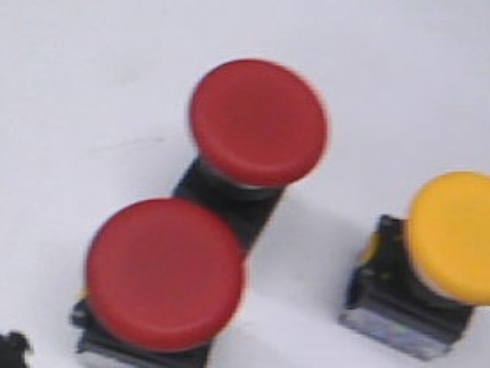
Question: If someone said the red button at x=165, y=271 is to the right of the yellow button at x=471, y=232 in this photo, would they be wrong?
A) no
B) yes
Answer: B

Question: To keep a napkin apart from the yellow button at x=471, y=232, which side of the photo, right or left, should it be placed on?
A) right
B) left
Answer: B

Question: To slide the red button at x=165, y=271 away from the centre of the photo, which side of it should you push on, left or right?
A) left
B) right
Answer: B

